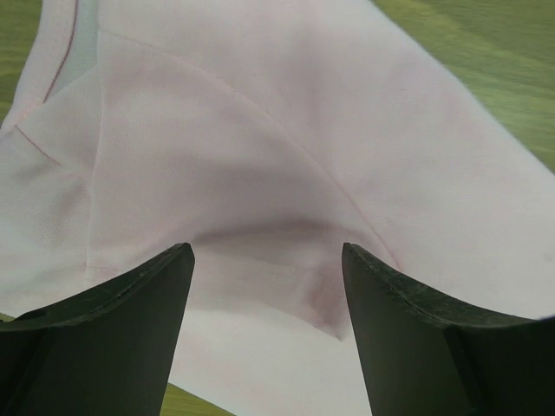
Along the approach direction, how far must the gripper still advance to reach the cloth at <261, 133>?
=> about 5.3cm
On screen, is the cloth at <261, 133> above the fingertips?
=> yep
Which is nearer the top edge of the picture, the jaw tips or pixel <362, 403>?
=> the jaw tips
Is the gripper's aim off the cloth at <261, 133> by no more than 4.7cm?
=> yep
